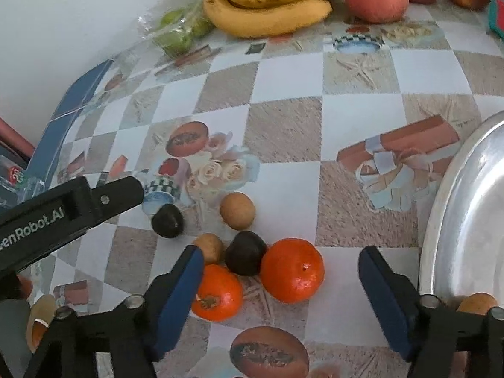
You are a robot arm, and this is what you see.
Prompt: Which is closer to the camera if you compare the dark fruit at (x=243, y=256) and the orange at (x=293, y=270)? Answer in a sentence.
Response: The orange sits closer.

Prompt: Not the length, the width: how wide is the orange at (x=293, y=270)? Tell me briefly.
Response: roughly 3.5cm

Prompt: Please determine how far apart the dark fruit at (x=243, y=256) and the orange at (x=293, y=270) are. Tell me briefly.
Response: Close to 3.6cm.

